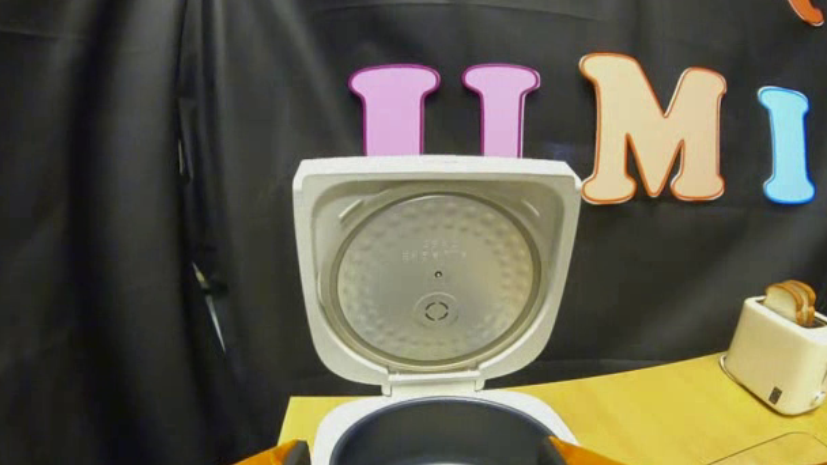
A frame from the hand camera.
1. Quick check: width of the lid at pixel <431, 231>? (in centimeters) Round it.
Approximately 22 cm.
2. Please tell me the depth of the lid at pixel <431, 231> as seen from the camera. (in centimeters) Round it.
It's about 34 cm away.
